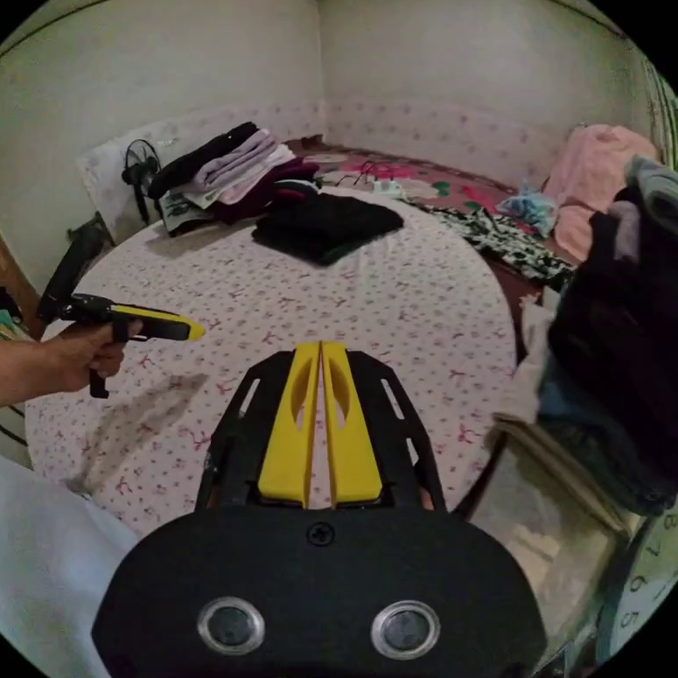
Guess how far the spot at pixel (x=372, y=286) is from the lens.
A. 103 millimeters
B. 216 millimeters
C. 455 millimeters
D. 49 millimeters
C
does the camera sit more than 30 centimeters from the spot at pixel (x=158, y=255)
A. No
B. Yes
B
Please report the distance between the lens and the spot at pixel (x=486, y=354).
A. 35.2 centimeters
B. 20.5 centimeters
A
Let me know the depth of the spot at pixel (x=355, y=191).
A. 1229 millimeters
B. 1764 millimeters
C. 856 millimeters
C
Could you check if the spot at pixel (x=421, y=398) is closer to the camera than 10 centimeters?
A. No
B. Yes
A
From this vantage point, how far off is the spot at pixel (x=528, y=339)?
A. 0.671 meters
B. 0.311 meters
B
